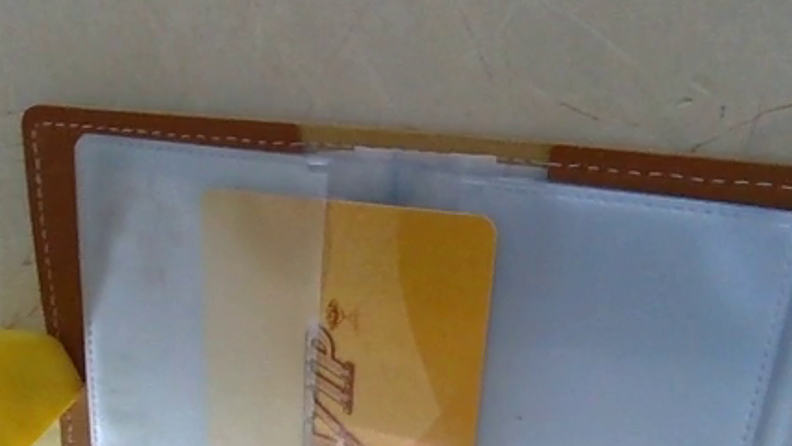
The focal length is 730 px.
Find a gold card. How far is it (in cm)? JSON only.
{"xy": [395, 330], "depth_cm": 12.9}
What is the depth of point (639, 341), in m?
0.117
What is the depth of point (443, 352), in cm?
12.7
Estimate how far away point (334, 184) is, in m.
0.129
